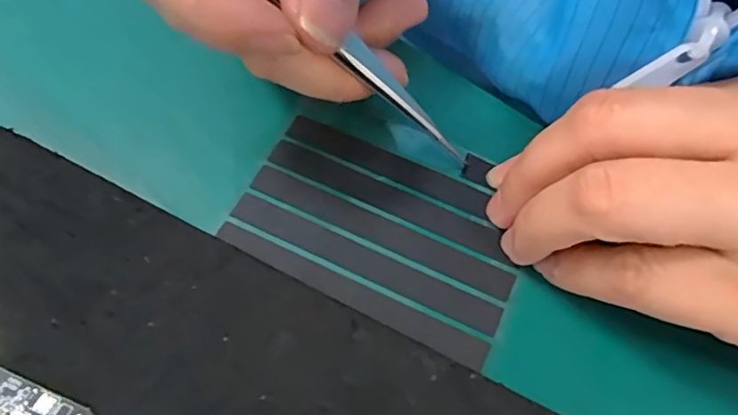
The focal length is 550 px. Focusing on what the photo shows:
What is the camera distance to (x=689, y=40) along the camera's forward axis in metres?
0.14

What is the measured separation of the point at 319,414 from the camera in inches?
5.47

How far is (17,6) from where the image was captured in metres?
0.33

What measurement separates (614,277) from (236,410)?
0.336ft

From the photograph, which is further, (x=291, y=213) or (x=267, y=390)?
(x=291, y=213)

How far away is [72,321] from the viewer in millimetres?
146

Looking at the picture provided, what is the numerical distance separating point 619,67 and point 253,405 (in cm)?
14.1

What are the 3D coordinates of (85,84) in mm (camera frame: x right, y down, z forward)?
(-200, -87, 383)

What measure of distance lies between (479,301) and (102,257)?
11.3 cm

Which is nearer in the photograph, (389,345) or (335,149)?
(389,345)

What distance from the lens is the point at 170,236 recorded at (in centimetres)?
16.3

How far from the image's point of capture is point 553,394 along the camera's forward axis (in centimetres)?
15.5

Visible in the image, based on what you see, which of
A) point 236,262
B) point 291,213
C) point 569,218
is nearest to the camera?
point 569,218

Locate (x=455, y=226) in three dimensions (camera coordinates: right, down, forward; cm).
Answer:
(2.9, 0.6, 18.2)

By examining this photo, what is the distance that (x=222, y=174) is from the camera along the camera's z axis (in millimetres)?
463

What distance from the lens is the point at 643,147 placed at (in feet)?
0.44

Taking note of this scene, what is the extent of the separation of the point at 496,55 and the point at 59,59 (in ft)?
0.99

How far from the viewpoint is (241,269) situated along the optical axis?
0.16 m

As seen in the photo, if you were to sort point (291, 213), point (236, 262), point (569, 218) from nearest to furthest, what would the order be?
point (569, 218)
point (236, 262)
point (291, 213)

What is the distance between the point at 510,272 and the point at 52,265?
137 millimetres

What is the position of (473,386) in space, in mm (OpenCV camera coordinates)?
(28, 48, 146)

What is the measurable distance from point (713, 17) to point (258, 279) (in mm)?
135
